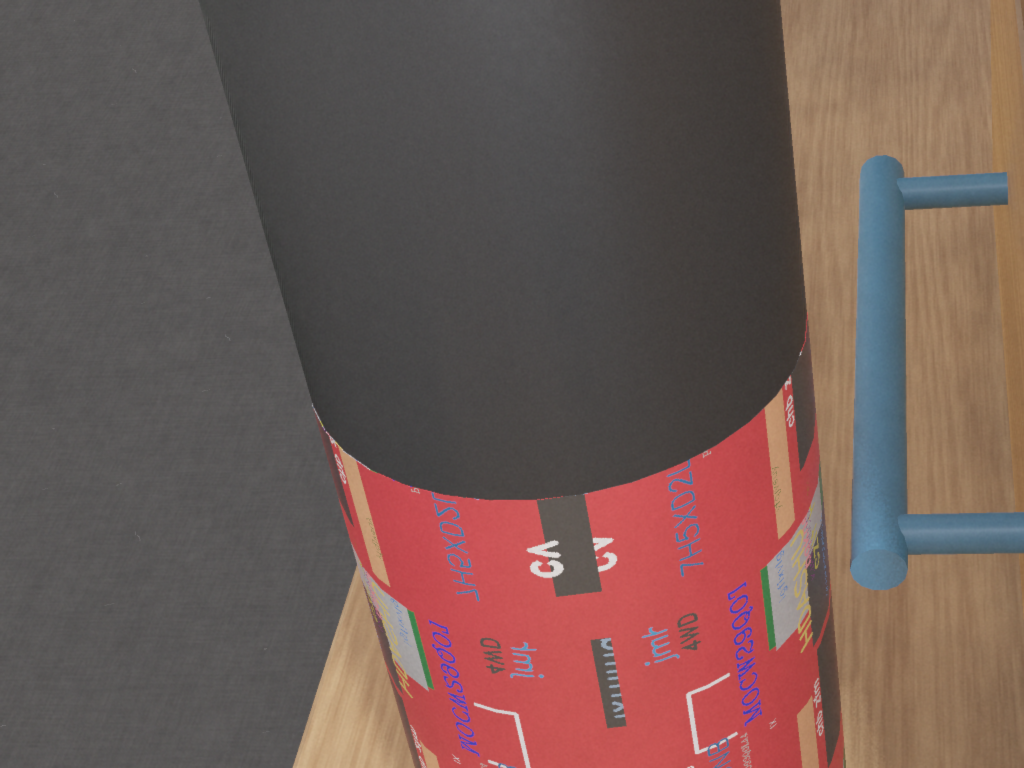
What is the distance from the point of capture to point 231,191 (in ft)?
7.910

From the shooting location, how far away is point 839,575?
1.648ft

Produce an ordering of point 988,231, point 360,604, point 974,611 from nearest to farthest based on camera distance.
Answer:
point 974,611 < point 360,604 < point 988,231

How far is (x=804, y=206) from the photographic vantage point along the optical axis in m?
0.644

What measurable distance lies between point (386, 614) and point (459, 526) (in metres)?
0.041

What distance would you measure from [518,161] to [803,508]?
0.100 m

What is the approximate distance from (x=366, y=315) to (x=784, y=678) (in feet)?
0.363

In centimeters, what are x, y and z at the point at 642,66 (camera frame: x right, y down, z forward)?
(1.8, -4.4, 26.6)

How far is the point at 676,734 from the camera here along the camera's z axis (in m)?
0.339

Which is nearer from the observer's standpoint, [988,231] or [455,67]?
[455,67]

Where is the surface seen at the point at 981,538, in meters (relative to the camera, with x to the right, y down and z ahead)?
(0.090, 0.030, 0.372)

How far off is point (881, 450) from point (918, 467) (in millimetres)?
144

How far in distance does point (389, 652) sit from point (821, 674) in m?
0.081

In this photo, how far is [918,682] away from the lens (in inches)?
18.45

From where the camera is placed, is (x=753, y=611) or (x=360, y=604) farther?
(x=360, y=604)

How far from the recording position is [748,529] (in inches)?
12.71

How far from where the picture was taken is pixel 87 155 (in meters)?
2.549

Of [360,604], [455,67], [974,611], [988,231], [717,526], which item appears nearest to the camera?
[455,67]

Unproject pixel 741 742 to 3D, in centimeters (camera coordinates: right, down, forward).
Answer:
(4.1, 6.5, 34.8)

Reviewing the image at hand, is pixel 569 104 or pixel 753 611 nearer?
pixel 569 104

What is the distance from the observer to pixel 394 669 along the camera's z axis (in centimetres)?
36.0

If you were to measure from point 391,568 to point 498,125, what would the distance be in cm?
9.7

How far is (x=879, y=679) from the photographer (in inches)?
18.56
